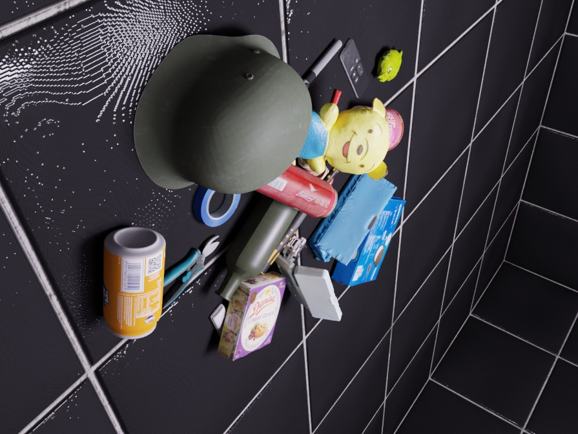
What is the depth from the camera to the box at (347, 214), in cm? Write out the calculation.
Edges: (375, 180), (323, 261)
Real span parallel to the image plane ≈ 21.9 cm
Apparent span = √((375 − 323)² + (261 − 180)²) = 96 px
Focal length ≈ 590 px
Distance from the camera = focal length × real span ÷ apparent span = 590 × 21.9 ÷ 96 = 134.6 cm
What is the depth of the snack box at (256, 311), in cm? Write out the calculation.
Edges: (261, 274), (239, 358)
Real span parallel to the image plane ≈ 17.0 cm
Apparent span = √((261 − 239)² + (358 − 274)²) = 87 px
Distance from the camera = focal length × real span ÷ apparent span = 590 × 17.0 ÷ 87 = 115.3 cm
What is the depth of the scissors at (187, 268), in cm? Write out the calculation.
Edges: (219, 242), (162, 303)
Real span parallel to the image plane ≈ 13.4 cm
Apparent span = √((219 − 162)² + (303 − 242)²) = 83 px
Distance from the camera = focal length × real span ÷ apparent span = 590 × 13.4 ÷ 83 = 95.3 cm
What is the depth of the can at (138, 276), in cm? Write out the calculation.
Edges: (134, 226), (134, 339)
Real span parallel to the image plane ≈ 15.4 cm
Apparent span = 339 − 226 = 113 px
Distance from the camera = focal length × real span ÷ apparent span = 590 × 15.4 ÷ 113 = 80.4 cm
